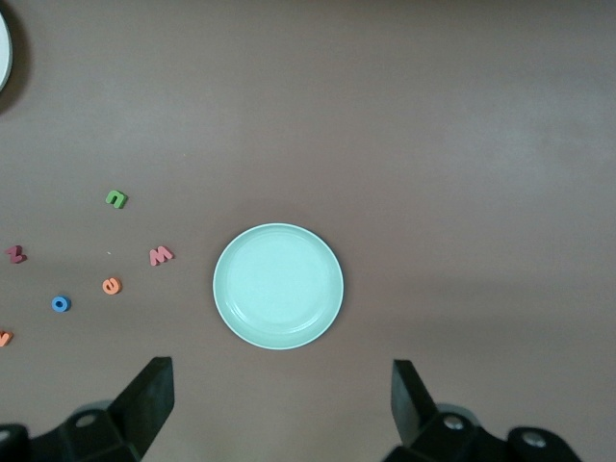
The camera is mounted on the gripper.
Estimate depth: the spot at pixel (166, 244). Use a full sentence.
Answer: The distance between the camera and the spot at pixel (166, 244) comes out to 58.3 centimeters.
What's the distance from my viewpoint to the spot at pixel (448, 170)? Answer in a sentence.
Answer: The spot at pixel (448, 170) lies at roughly 56.6 centimeters from the camera.
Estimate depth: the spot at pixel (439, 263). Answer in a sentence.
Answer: The distance from the camera to the spot at pixel (439, 263) is 58.4 centimeters.
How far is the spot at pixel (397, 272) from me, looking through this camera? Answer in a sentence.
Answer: From the lens, the spot at pixel (397, 272) is about 58.6 centimeters away.
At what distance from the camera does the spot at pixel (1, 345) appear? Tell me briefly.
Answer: The spot at pixel (1, 345) sits 60.2 centimeters from the camera.
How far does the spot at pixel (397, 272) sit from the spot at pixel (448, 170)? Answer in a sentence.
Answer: The direct distance between the spot at pixel (448, 170) and the spot at pixel (397, 272) works out to 17.4 centimeters.
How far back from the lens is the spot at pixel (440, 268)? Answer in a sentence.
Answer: The range from the camera to the spot at pixel (440, 268) is 58.5 centimeters.
